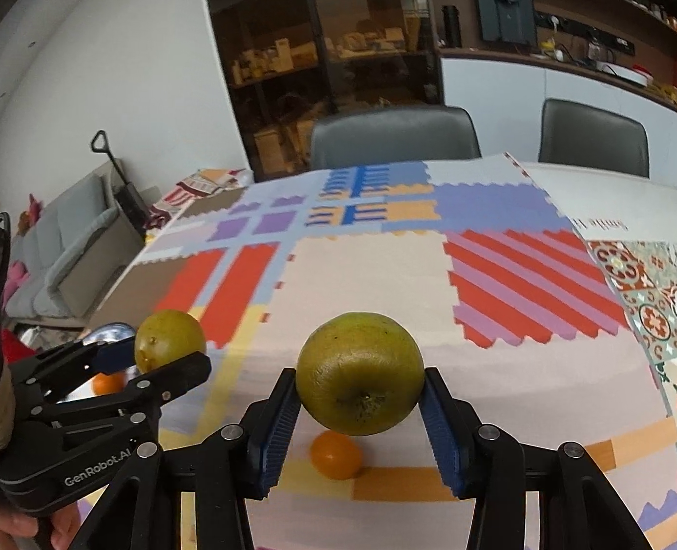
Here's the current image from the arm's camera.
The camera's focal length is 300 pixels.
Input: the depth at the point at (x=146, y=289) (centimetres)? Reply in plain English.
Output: In camera coordinates, the point at (x=146, y=289) has a depth of 40 centimetres.
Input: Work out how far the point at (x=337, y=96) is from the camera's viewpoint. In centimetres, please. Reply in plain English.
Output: Relative to the camera, the point at (x=337, y=96) sits at a depth of 105 centimetres.
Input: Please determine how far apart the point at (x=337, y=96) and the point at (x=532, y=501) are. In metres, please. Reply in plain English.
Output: The vector from the point at (x=337, y=96) to the point at (x=532, y=501) has a length of 1.27 metres.
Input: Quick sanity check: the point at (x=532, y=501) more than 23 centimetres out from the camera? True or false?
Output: false
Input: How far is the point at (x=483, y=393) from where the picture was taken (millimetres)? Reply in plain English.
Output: Seen from the camera, the point at (x=483, y=393) lies at a depth of 190 millimetres.
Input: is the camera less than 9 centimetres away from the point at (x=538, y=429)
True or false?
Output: false
